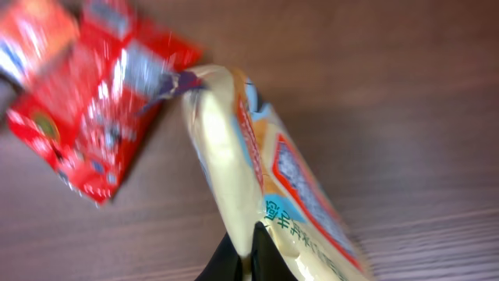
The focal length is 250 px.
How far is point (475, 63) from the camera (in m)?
0.24
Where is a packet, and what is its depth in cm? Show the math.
Position in the image: (79, 120)
Opposite edges: (51, 166), (148, 21)
Size in pixels = sqrt((148 - 51)**2 + (166 - 21)**2) = 174 px
Real size ~ 16.0 cm
Distance = focal length * real size / size in pixels = 250 * 16.0 / 174 = 23.0 cm
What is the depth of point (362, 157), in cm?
24.1
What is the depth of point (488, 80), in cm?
24.3
